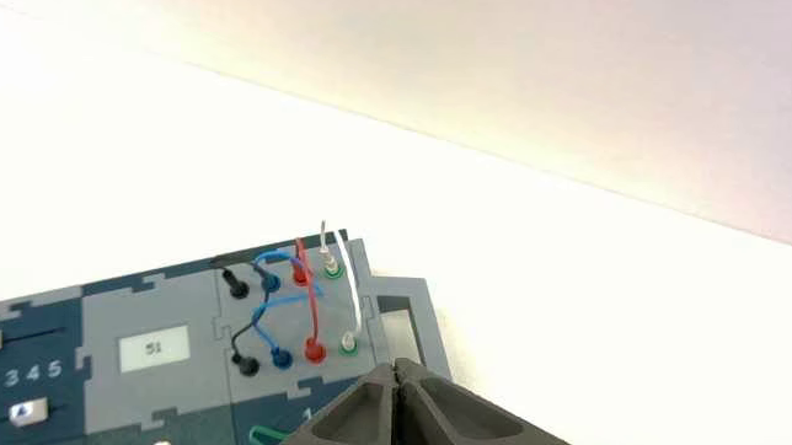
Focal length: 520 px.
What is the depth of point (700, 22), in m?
0.318
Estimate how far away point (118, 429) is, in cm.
34.5
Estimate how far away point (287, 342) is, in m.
0.359
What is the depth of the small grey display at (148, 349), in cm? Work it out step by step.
True span ≈ 5.0 cm
Endpoints: (119, 356), (189, 341)
Span in pixels = √((189 - 119)² + (356 - 341)²) = 72 px
Depth = focal length × true span / span in pixels = 520 × 5.0 / 72 = 36.1 cm
